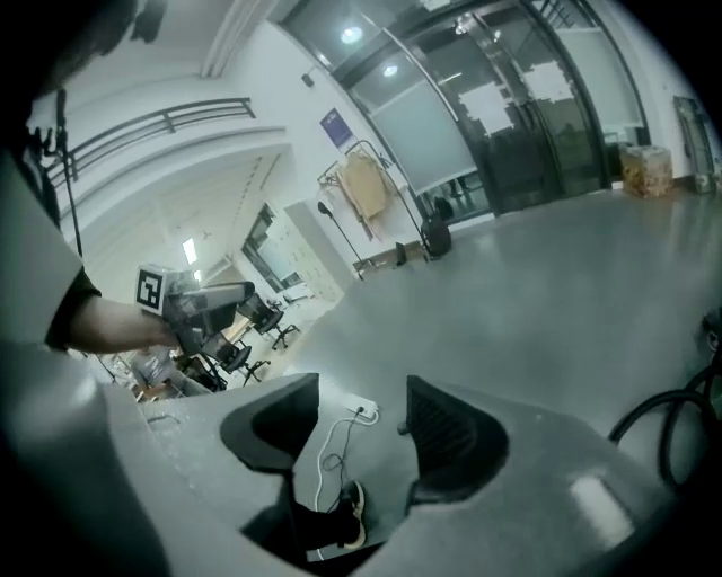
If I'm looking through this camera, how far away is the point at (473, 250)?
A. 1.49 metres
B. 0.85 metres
A. 1.49 metres
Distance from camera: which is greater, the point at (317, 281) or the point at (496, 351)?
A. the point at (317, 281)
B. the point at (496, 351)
A. the point at (317, 281)
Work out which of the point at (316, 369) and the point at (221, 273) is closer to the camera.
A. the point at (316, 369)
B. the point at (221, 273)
A. the point at (316, 369)
